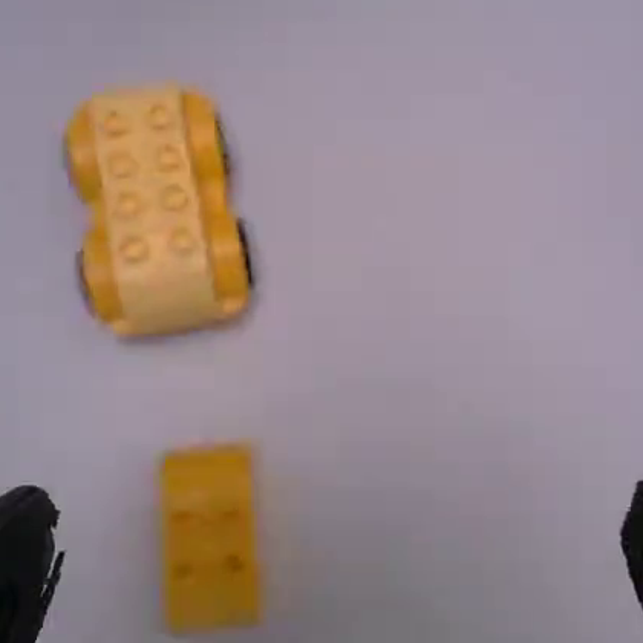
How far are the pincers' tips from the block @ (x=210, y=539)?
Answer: 131 mm
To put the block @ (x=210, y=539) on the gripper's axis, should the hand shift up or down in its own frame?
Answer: down
